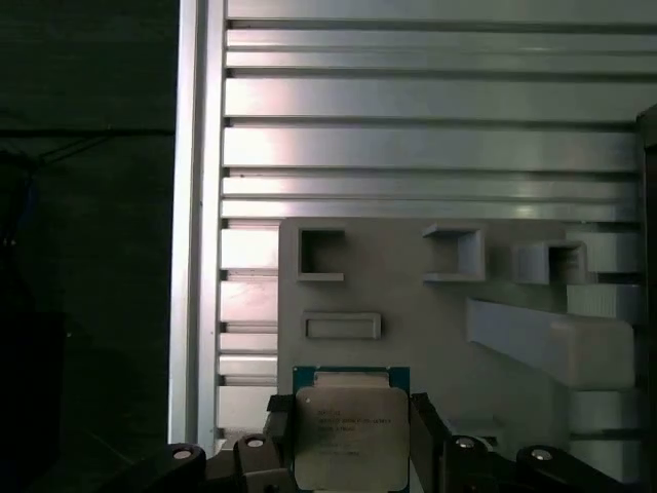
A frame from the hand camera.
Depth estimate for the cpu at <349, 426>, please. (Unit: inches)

5.9 in.

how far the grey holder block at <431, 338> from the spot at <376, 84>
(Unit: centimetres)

20.1 cm.

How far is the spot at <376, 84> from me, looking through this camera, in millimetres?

320 mm.

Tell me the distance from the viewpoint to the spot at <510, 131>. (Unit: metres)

0.319 m.

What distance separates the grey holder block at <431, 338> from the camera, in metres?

0.303 m.

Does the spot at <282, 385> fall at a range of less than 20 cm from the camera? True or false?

False.

